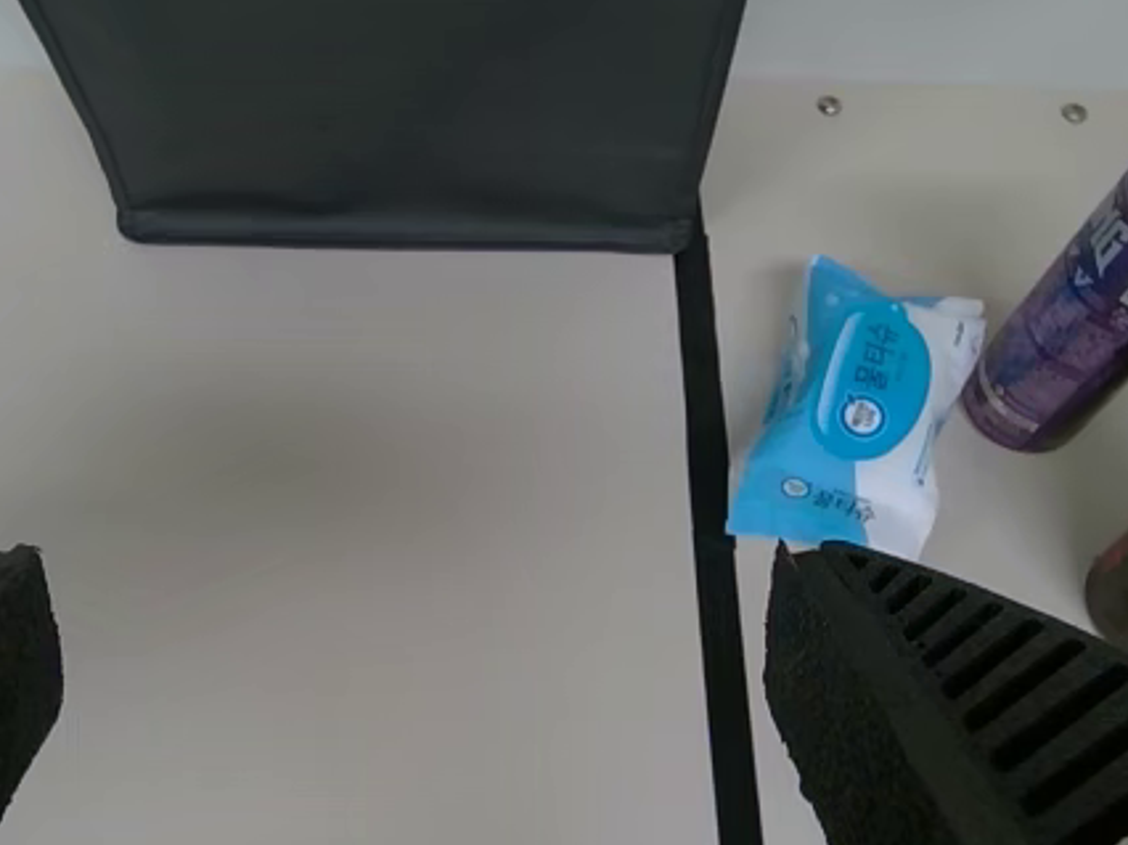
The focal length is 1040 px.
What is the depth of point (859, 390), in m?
0.446
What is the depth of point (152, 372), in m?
0.509
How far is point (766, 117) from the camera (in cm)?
58.8
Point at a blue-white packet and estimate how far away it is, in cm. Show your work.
Location: (875, 369)
Opposite edges: (774, 394), (932, 439)
Size in the image = √((932 - 774)² + (439 - 394)²) = 164 px
Physical size ≈ 7.1 cm
Depth = focal length × physical size / size in the image = 1040 × 7.1 / 164 = 45.0 cm
